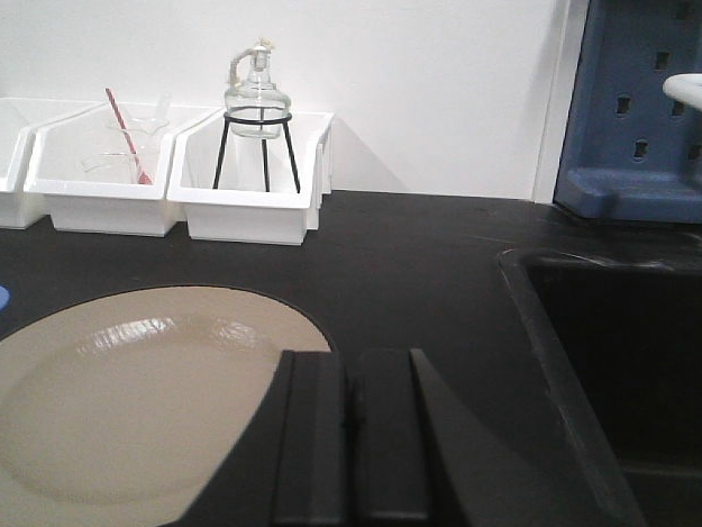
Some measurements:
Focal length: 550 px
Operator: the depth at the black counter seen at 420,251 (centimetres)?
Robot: The black counter seen at 420,251 sits about 62.0 cm away.
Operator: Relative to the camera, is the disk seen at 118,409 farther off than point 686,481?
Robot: no
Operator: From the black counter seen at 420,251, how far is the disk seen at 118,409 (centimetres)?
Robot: ~36.6 cm
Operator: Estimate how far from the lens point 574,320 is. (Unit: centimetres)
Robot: Its depth is about 61.0 cm.
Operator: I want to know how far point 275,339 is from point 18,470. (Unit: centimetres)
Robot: Around 16.1 cm, point to point.
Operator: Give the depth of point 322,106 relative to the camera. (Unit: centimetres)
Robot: Depth: 76.5 cm.
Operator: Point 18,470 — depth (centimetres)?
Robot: Maybe 30.1 cm.
